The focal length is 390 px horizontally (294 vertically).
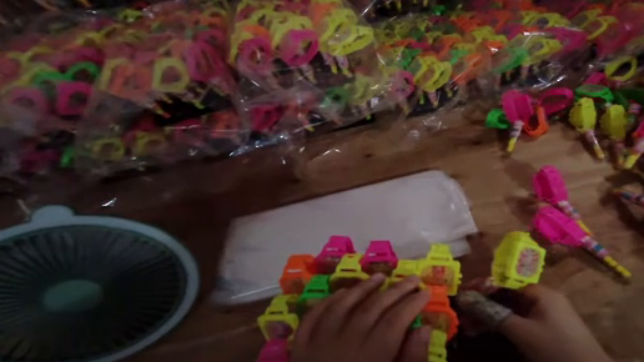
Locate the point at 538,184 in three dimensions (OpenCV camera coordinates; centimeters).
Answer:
(23.8, 0.8, 39.0)

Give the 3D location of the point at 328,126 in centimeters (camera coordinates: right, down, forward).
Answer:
(1.3, -11.2, 61.6)

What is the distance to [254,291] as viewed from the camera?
45.7cm

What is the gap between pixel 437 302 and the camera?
0.895 ft

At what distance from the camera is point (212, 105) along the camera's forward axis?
556 millimetres

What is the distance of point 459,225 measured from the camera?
40.5 centimetres

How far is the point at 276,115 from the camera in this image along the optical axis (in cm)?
55.4

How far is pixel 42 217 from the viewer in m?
0.41

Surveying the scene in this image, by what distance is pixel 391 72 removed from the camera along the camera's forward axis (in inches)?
20.29

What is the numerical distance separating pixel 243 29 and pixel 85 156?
0.32 m

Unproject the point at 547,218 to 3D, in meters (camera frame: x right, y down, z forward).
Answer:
(0.228, 0.054, 0.360)

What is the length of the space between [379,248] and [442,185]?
17.0cm

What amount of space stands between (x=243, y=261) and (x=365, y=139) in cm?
26.2

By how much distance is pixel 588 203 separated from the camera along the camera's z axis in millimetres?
378

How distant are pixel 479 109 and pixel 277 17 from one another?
0.31 metres

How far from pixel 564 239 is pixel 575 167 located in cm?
13.2

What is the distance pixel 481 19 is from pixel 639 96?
0.916ft

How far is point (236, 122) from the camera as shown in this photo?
1.834ft
